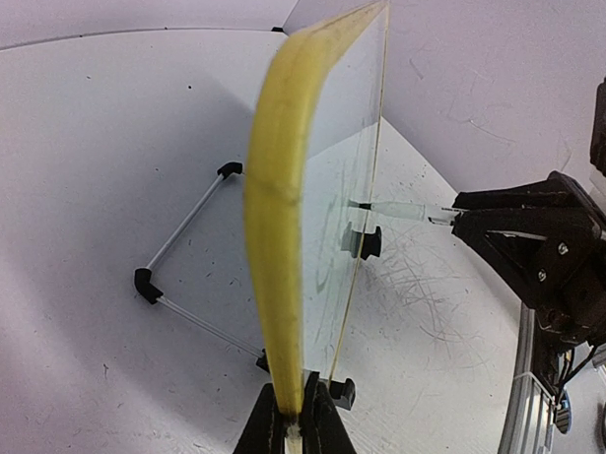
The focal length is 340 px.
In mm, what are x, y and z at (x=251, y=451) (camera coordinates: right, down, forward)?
(-11, 48, 60)

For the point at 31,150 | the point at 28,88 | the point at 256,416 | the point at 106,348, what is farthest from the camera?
the point at 28,88

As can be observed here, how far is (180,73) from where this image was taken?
0.37 m

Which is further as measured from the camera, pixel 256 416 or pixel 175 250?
pixel 175 250

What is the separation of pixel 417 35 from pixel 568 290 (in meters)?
0.57

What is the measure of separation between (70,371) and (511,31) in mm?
725

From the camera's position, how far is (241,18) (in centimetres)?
56.3

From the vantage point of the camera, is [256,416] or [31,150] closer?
[256,416]

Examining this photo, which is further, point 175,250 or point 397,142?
point 397,142

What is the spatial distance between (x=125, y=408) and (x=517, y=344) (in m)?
0.51

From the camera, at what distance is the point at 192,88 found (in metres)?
0.37

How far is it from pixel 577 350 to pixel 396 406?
0.40 metres

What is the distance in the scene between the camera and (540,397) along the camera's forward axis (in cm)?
35.1

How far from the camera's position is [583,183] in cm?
46.4

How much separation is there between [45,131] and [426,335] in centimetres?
41.8

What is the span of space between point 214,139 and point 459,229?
0.846ft

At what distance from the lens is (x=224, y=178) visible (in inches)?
12.04

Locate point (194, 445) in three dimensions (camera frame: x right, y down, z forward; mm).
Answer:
(-64, 132, 165)

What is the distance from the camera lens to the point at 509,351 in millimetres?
391

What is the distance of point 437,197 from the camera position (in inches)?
20.73

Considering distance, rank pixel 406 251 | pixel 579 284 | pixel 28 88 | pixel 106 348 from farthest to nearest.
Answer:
pixel 406 251, pixel 28 88, pixel 106 348, pixel 579 284

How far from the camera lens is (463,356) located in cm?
33.5

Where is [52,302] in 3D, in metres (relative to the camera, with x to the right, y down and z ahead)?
(-0.158, 0.048, 0.167)
